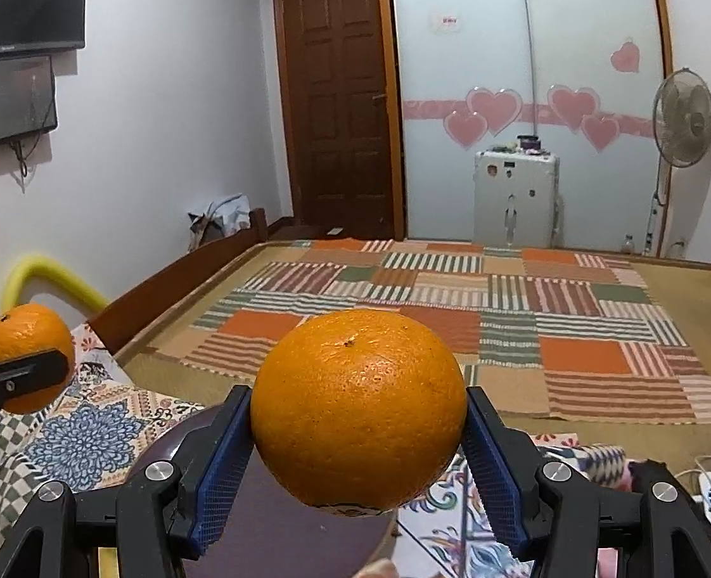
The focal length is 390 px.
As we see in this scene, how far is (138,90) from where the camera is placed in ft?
4.689

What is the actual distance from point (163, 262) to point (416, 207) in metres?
1.345

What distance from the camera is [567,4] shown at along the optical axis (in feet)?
4.501

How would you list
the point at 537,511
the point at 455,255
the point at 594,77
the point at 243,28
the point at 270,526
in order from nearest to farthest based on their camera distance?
the point at 537,511, the point at 270,526, the point at 455,255, the point at 594,77, the point at 243,28

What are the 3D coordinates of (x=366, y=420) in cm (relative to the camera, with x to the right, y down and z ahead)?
(0.3, 3.0, 8.8)

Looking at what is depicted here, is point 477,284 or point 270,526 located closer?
point 270,526

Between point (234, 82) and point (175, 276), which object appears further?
point (234, 82)

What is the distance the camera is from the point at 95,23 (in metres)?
1.073

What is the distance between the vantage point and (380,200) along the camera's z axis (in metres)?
2.687

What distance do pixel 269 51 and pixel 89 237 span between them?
1973mm

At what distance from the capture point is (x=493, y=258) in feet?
3.722

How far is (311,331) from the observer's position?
0.108 meters

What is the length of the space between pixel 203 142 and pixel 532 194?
1708mm

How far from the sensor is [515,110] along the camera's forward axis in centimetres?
172.2

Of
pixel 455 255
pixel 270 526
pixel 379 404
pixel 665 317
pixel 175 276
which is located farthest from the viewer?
pixel 455 255

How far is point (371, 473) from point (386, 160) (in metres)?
2.642

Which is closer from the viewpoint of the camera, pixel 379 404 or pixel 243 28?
pixel 379 404

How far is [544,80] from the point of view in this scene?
1.602 metres

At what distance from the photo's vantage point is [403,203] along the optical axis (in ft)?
6.829

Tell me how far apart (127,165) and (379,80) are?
169.0 cm

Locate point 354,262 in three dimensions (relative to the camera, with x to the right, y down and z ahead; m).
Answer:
(-0.003, -0.079, 1.174)

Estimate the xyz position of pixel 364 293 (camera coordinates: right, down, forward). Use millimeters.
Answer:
(21, 12, 979)

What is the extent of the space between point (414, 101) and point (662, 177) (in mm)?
1323
